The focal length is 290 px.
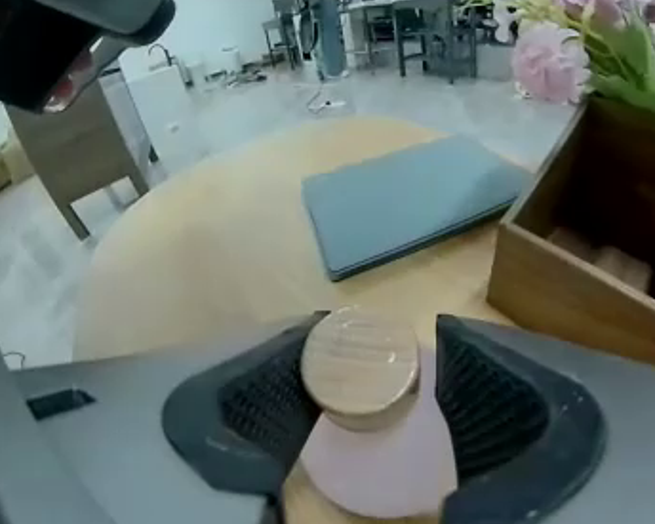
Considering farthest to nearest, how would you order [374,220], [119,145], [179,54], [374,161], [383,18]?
[179,54] > [383,18] > [119,145] > [374,161] > [374,220]

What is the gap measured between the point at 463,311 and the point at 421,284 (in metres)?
0.037

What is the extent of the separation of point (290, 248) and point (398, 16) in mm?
3060

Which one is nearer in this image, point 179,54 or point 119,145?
point 119,145

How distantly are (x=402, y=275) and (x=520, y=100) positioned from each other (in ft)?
6.799

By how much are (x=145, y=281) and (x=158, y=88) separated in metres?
2.817

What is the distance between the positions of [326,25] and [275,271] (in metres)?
3.369

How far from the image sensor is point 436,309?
18.8 cm

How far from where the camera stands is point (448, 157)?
277 millimetres

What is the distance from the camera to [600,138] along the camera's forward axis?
122mm

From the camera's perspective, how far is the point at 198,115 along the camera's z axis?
9.428 feet

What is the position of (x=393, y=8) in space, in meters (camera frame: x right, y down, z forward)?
(0.528, -2.281, 1.877)

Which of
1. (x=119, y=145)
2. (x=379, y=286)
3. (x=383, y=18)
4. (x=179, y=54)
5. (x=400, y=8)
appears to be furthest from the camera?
(x=179, y=54)

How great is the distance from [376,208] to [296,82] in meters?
3.501

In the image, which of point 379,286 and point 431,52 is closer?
point 379,286

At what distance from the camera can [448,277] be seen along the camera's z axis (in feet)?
0.658

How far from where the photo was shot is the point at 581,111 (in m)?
0.117

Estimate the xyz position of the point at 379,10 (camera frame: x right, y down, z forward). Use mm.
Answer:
(477, -2688, 2265)

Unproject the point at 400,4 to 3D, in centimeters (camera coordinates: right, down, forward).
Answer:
(57.8, -223.8, 178.2)

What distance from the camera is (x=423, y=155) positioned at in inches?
11.44

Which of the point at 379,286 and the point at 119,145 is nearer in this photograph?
the point at 379,286

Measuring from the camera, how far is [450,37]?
1783mm

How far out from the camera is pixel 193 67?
14.519ft
